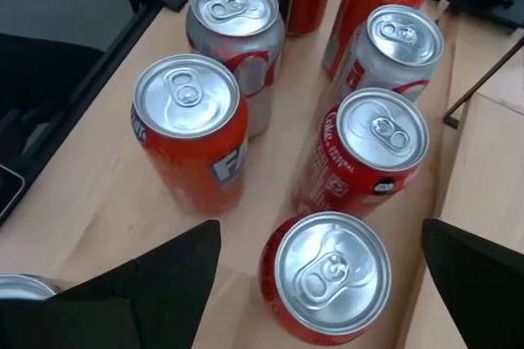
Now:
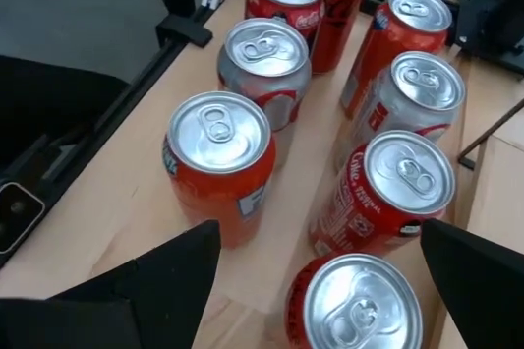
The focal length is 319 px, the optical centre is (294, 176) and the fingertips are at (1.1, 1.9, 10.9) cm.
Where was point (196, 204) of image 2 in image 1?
[170, 172]
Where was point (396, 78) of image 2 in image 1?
[372, 34]
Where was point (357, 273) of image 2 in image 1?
[328, 231]
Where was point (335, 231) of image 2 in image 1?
[314, 193]
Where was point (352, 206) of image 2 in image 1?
[327, 167]
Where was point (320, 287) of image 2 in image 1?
[292, 245]
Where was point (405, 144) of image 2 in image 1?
[379, 101]
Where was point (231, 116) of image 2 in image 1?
[199, 79]
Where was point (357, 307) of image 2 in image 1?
[327, 263]
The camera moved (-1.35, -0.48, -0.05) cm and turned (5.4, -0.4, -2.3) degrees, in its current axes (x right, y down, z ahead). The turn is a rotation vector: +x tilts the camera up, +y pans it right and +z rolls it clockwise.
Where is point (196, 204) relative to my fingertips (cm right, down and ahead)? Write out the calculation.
In image 1: (170, 172)
Lens distortion: small
Corrected for the turn = (170, 172) rotated by (-5.4, 0.4, 2.3) degrees = (172, 197)
Disparity in x = 172 − 196 = -24 px
Pixels from centre = 172 − 294 = -122 px
Depth = (focal length × move right − pixels from centre × move ahead) ÷ disparity = (319 × (-1.35) − (-122) × (-0.05)) ÷ (-24) = (-430.65 − 6.1) ÷ (-24) = -436.75 ÷ (-24) = 18.2 cm
Right of the camera = (x − centre x) × depth ÷ focal length = (196 − 294) × 18.2 ÷ 319 = -5.6 cm
Down from the camera = (y − centre y) × depth ÷ focal length = (204 − 176) × 18.2 ÷ 319 = 1.6 cm
Offset = (right, down, depth) − fingertips = (-5.6, 1.6, 18.2) − (1.1, 1.9, 10.9) = (-6.7, -0.3, 7.3) cm
Between the fingers? no
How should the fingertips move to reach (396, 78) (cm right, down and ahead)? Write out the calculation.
In image 1: (372, 34)
Lens distortion: small
Corrected for the turn = (372, 34) rotated by (-5.4, 0.4, 2.3) degrees = (376, 72)
Disparity in x = 376 − 396 = -20 px
Pixels from centre = 376 − 294 = 82 px
Depth = (focal length × move right − pixels from centre × move ahead) ÷ disparity = (319 × (-1.35) − 82 × (-0.05)) ÷ (-20) = (-430.65 − (-4.1)) ÷ (-20) = -426.55 ÷ (-20) = 21.3 cm
Right of the camera = (x − centre x) × depth ÷ focal length = (396 − 294) × 21.3 ÷ 319 = 6.8 cm
Down from the camera = (y − centre y) × depth ÷ focal length = (78 − 176) × 21.3 ÷ 319 = -6.5 cm
Offset = (right, down, depth) − fingertips = (6.8, -6.5, 21.3) − (1.1, 1.9, 10.9) = (5.7, -8.4, 10.4) cm
Between the fingers? no
